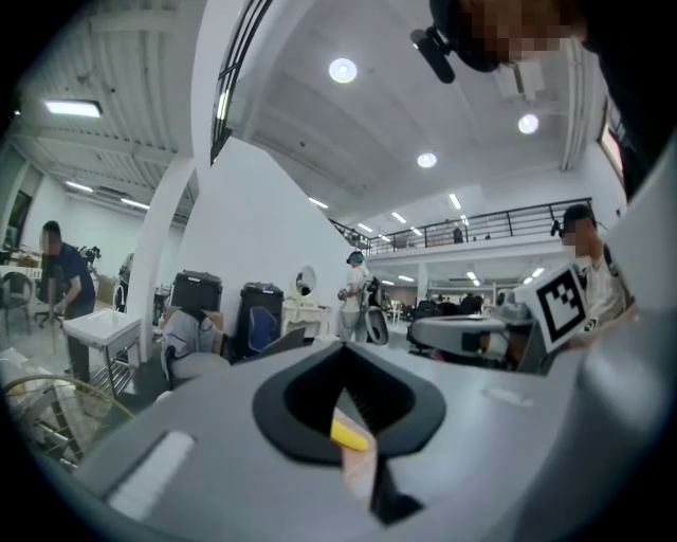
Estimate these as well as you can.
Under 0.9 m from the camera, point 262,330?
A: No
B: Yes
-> A
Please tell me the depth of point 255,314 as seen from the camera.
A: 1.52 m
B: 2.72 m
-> A
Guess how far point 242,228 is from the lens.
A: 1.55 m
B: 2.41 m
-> B
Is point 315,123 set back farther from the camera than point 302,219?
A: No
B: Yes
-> B
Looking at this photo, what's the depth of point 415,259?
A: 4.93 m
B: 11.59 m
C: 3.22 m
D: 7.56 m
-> A
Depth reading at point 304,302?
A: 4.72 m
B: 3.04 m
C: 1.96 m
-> B
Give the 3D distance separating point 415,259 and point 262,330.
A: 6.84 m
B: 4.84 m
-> B
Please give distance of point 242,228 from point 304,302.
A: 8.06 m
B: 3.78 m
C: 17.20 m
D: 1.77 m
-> D
